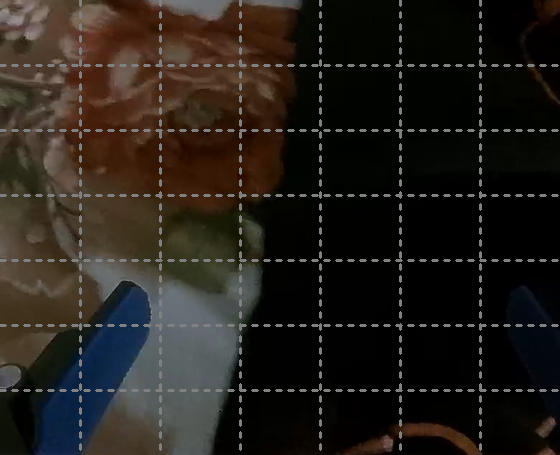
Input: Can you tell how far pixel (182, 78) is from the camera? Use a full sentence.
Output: The camera sees pixel (182, 78) at a depth of 7.8 inches.
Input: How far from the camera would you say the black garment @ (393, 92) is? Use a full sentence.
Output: The range from the camera to the black garment @ (393, 92) is 7.2 inches.
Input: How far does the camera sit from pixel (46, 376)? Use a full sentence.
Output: The range from the camera to pixel (46, 376) is 3.0 inches.
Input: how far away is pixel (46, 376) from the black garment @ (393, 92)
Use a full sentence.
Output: The Euclidean distance from the black garment @ (393, 92) to pixel (46, 376) measures 6.7 inches.
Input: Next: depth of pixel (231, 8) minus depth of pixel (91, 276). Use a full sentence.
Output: Relative to the camera, pixel (231, 8) is deeper than pixel (91, 276) by 2.0 inches.
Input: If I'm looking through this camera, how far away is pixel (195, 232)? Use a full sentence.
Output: Seen from the camera, pixel (195, 232) lies at a depth of 6.9 inches.
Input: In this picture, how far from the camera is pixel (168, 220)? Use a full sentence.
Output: Pixel (168, 220) is at a depth of 6.9 inches.
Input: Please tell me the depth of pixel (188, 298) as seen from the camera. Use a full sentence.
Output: Along the camera's viewing axis, pixel (188, 298) is 6.6 inches out.
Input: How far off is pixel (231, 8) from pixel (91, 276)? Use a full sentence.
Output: The 3D distance between pixel (91, 276) and pixel (231, 8) comes to 6.1 inches.
